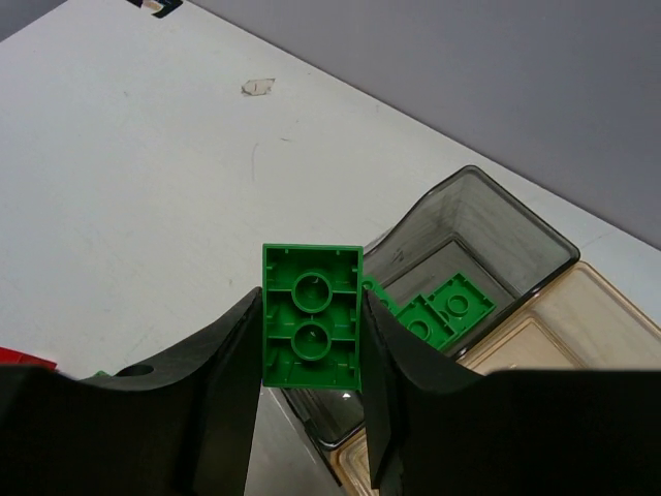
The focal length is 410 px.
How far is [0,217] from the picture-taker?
0.318 m

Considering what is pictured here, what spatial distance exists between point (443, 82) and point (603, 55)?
10.6cm

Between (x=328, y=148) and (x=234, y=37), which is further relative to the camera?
(x=234, y=37)

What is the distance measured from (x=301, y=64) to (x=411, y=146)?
0.458 ft

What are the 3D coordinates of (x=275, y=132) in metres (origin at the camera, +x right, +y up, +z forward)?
(-0.047, 0.103, 0.342)

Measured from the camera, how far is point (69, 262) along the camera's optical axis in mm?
296

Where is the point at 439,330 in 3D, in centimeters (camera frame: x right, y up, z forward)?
(6.1, -4.3, 22.6)

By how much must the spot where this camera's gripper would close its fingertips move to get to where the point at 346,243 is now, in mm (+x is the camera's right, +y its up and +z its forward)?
(18, 24, 142)

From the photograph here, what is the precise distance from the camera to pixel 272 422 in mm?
241

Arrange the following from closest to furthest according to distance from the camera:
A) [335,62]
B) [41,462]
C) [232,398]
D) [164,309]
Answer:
[41,462]
[232,398]
[164,309]
[335,62]

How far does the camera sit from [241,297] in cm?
27.8

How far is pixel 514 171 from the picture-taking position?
1.027ft

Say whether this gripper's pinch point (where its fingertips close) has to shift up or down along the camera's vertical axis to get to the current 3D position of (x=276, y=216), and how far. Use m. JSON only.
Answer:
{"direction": "up", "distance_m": 0.045}

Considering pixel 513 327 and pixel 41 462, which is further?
pixel 513 327

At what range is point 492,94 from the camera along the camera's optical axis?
0.278 meters

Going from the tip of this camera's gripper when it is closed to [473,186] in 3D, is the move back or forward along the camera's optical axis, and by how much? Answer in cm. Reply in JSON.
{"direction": "forward", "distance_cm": 9.3}

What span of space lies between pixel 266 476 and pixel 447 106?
28.4 centimetres

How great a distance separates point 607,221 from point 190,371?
1.030 ft

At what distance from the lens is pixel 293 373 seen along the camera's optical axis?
0.139 metres

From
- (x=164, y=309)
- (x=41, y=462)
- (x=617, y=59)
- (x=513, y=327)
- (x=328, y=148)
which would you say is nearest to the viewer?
(x=41, y=462)

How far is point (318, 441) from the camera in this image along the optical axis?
17.2 cm

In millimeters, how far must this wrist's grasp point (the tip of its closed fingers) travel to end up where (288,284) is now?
12

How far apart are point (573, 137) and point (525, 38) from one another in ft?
0.237

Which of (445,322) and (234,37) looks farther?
(234,37)

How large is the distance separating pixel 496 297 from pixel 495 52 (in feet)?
0.514

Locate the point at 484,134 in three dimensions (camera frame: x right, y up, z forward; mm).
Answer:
(118, 91, 307)

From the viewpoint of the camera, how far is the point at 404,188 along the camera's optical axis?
31.0 centimetres
